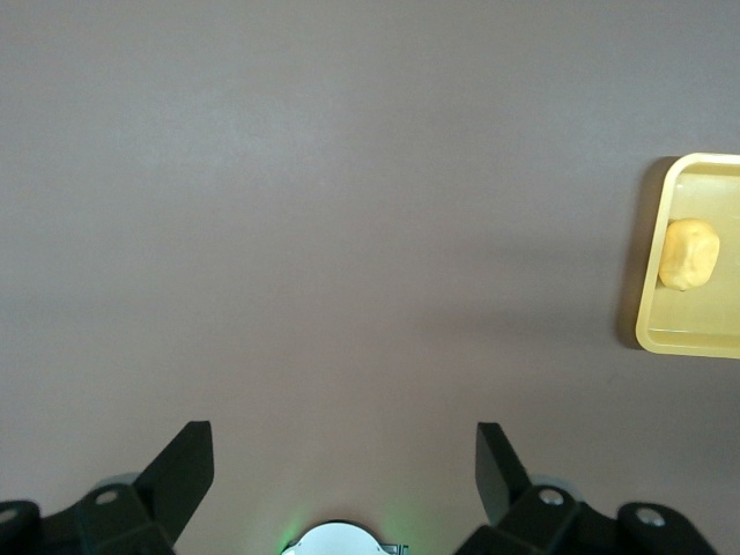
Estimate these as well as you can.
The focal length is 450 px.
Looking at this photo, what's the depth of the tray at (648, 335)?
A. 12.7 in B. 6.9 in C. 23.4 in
C
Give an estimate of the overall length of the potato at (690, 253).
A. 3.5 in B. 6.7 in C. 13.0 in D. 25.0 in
A
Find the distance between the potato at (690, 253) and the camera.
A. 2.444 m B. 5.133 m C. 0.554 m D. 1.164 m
C
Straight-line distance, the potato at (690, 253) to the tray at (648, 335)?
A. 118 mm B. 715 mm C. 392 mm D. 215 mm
A
